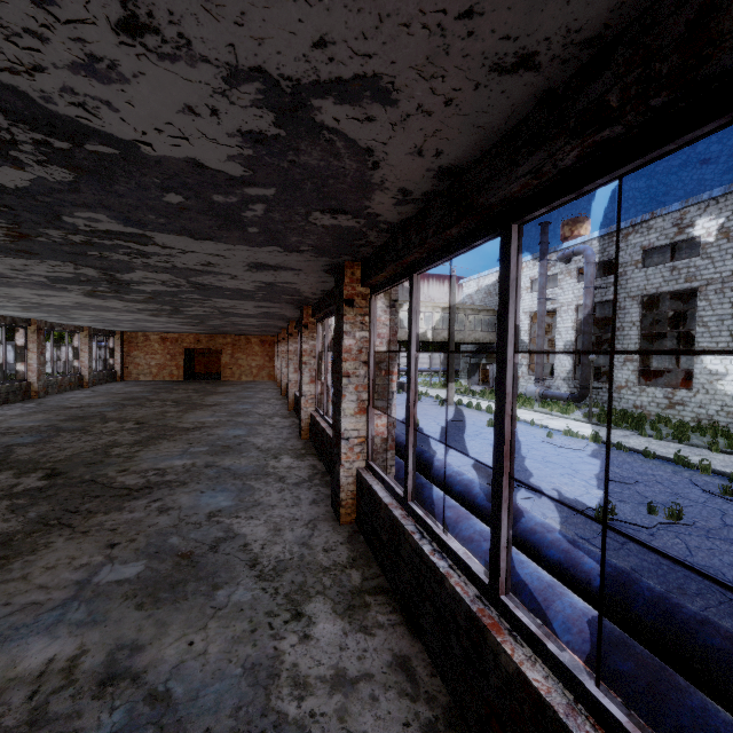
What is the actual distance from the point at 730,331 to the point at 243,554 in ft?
73.7

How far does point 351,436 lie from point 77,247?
3730mm

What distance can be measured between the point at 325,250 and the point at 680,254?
35.8 m

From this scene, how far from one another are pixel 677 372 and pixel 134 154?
1112 inches

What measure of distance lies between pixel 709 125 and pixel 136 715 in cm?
373

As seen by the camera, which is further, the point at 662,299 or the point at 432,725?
the point at 662,299

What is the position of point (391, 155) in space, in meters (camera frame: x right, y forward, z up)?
(0.14, 2.02, 1.17)

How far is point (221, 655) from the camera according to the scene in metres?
2.53

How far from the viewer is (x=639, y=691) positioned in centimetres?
230

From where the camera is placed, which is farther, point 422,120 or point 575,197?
point 422,120

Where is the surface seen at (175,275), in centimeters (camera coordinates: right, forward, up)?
(-283, 544, 135)

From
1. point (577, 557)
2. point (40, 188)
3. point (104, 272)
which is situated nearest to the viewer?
point (40, 188)

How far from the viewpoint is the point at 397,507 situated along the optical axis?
336cm

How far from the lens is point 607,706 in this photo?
1.38 metres

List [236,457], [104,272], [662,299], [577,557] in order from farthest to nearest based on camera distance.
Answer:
[662,299], [236,457], [104,272], [577,557]

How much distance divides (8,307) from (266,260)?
35.7 ft

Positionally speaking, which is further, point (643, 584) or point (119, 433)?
point (119, 433)

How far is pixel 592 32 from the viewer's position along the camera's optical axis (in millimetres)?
1235

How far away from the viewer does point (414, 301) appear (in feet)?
10.5

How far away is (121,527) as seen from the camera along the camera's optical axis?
14.2 feet

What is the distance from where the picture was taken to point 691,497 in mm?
8836

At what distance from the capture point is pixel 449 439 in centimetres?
1444

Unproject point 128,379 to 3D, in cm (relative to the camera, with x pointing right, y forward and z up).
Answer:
(-1563, 2411, -87)
